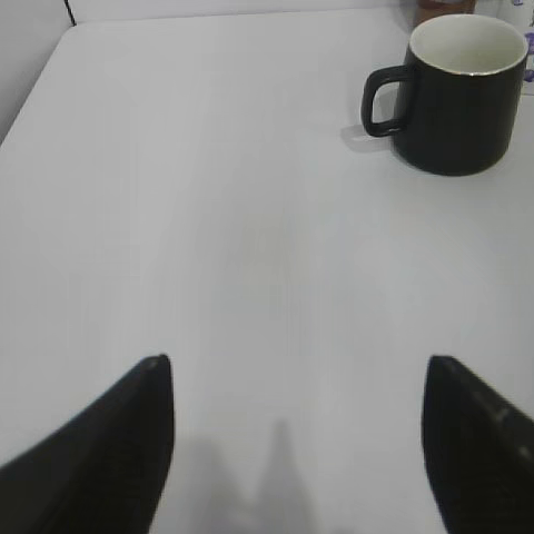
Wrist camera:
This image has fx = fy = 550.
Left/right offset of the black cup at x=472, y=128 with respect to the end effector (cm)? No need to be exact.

Roughly 13 centimeters right for the black cup at x=472, y=128.

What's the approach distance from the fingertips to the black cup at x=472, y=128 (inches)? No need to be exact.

About 11 inches, forward only.

